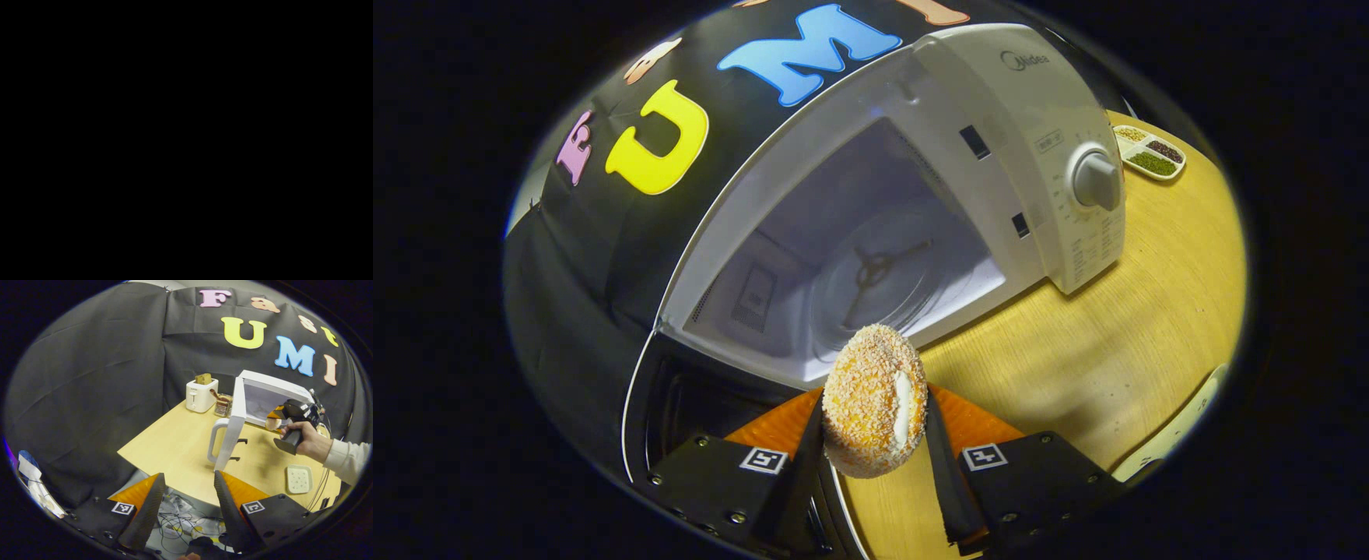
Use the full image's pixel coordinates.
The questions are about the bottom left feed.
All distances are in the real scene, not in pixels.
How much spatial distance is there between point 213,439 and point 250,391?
0.466 meters

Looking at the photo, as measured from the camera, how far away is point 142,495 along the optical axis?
0.086 metres

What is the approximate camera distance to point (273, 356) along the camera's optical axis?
66.8cm

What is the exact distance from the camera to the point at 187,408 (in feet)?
2.456

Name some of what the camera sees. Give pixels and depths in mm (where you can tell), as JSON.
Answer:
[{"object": "small square plate", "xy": [300, 478]}, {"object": "white toaster", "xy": [201, 394], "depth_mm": 651}, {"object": "table", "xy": [173, 447], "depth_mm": 511}, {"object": "microwave", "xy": [274, 396]}, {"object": "pastry", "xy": [272, 424]}, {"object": "pale sleeve", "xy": [345, 460]}]

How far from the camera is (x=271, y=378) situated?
615 mm

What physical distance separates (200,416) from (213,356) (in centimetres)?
58.7

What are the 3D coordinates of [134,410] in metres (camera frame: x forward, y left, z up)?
(0.943, 0.417, 0.085)

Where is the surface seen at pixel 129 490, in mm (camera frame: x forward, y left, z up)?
(93, 56, -78)

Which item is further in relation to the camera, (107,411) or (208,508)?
(208,508)

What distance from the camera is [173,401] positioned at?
125.7cm

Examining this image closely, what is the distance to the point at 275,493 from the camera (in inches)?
11.25

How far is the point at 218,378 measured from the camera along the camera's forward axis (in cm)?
94.6

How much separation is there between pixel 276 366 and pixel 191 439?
3.010 feet

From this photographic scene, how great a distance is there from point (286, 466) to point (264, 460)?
0.415 feet

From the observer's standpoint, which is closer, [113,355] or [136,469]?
[113,355]

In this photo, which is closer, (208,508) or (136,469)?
(208,508)

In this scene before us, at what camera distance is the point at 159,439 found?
0.549m
